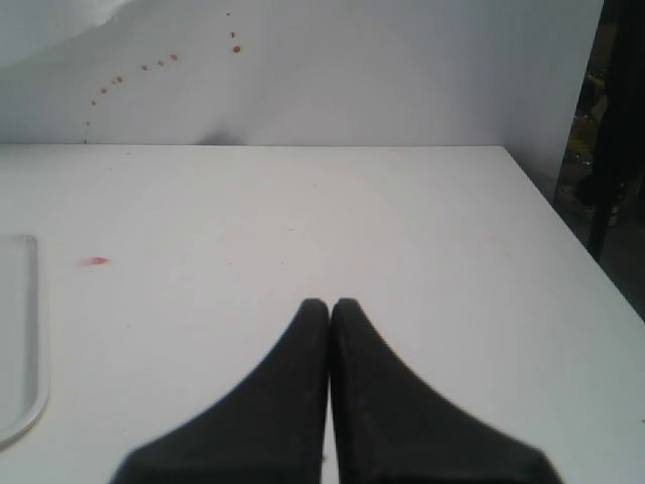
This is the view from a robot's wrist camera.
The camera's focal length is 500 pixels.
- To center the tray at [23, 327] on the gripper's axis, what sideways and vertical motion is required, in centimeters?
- Left 23.4 cm / down 14.4 cm.
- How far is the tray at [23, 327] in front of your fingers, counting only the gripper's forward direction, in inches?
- ~9.6 in.
